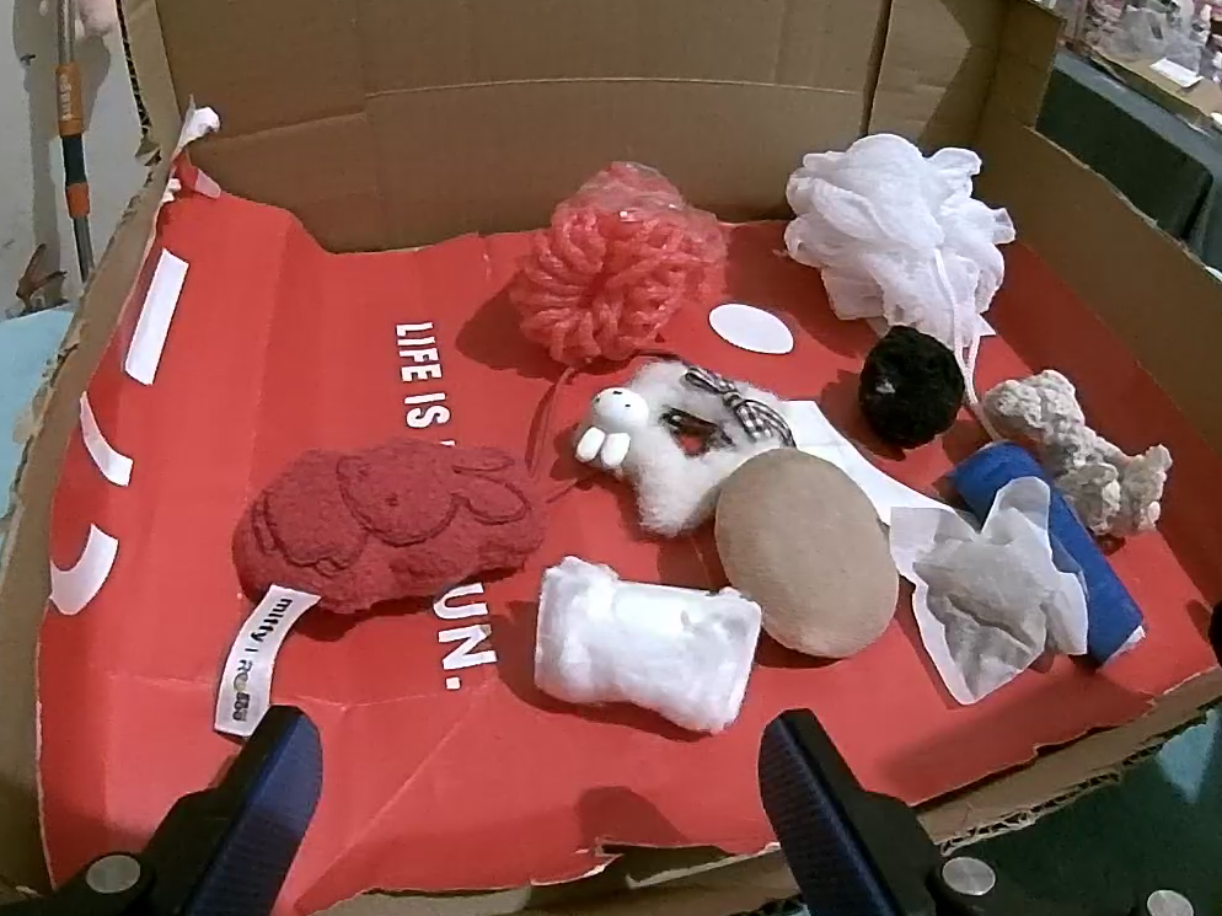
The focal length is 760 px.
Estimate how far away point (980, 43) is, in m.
0.245
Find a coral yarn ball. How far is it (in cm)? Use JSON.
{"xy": [618, 263], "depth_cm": 20.8}
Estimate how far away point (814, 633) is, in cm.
16.2
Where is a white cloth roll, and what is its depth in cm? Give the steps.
Pixel: (648, 643)
Edge pixels: (536, 625), (752, 667)
Span in pixels = sqrt((752 - 536)^2 + (667 - 625)^2) = 220 px
Physical span ≈ 4.6 cm
Depth = focal length * physical span / span in pixels = 760 * 4.6 / 220 = 15.9 cm
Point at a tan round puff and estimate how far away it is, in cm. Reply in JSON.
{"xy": [808, 553], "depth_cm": 16.8}
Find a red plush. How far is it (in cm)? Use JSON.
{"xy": [389, 523], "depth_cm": 15.9}
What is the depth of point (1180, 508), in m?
0.200
